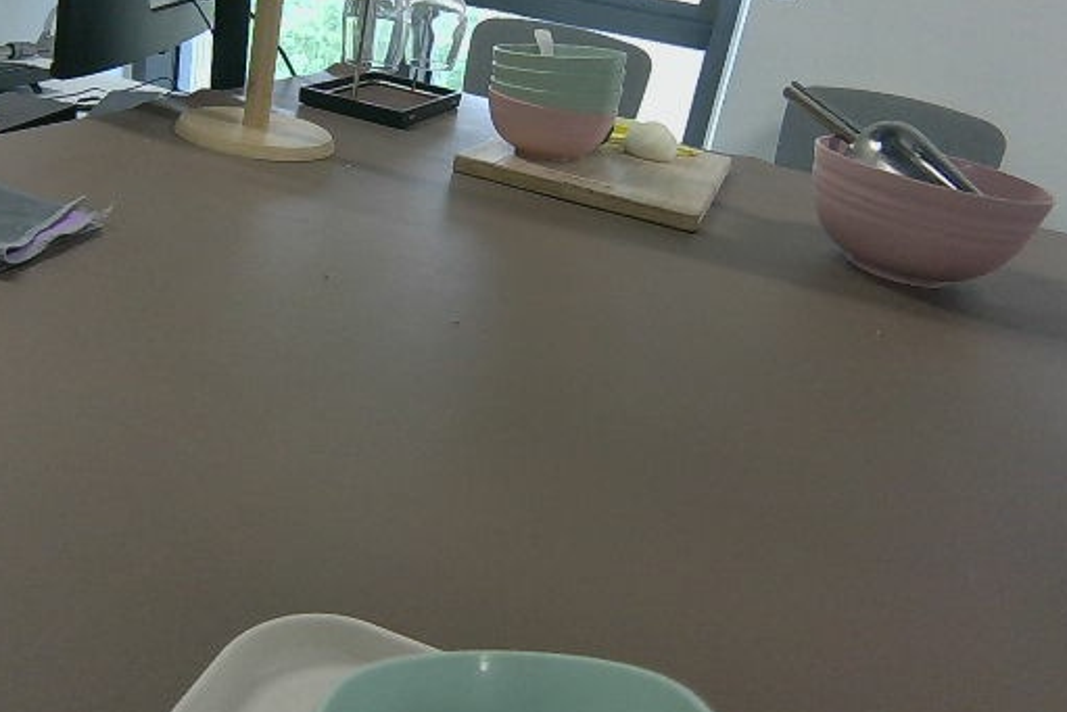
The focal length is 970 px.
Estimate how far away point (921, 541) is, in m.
0.443
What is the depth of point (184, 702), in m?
0.269
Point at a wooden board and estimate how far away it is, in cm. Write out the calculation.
Pixel: (662, 193)
Endpoints: (457, 172), (715, 193)
Apparent span = √((715 − 457)² + (193 − 172)²) = 259 px
True span ≈ 26.0 cm
Depth = focal length × true span ÷ apparent span = 970 × 26.0 ÷ 259 = 97.4 cm
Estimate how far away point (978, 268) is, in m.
0.796
